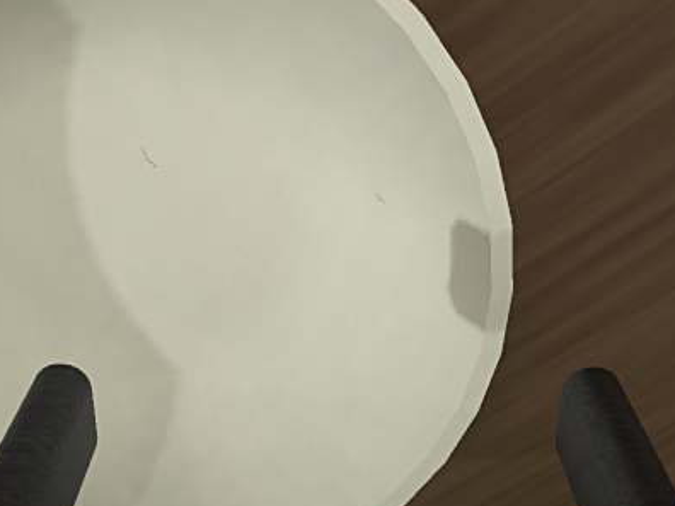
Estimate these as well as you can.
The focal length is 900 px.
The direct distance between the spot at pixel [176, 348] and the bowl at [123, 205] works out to thirty millimetres.
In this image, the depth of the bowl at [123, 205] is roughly one hundred fifty-six millimetres.
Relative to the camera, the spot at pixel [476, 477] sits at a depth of one hundred eighty-three millimetres.
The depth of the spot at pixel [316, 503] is one hundred fifty-six millimetres.
